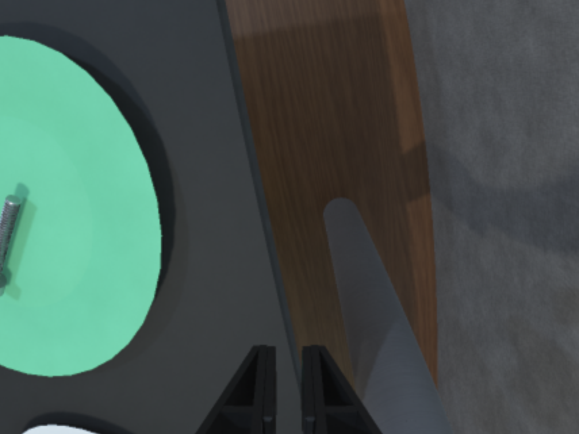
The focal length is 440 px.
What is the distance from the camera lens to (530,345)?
578mm

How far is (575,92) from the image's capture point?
1.254 feet

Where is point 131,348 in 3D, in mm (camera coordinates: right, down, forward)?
(-117, 96, 298)

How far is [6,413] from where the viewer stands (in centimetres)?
32.8

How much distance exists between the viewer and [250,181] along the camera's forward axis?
0.26 metres

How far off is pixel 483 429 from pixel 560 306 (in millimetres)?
504

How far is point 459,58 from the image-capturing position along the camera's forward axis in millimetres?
701

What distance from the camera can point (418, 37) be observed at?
90.6cm

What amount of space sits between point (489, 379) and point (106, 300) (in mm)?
787

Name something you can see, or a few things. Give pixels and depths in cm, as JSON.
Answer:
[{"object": "plate", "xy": [65, 217], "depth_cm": 26.3}]

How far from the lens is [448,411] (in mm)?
1148

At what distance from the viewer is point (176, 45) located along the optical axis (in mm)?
235

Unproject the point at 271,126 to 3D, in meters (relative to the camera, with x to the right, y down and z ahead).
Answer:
(-0.044, -0.221, 1.043)
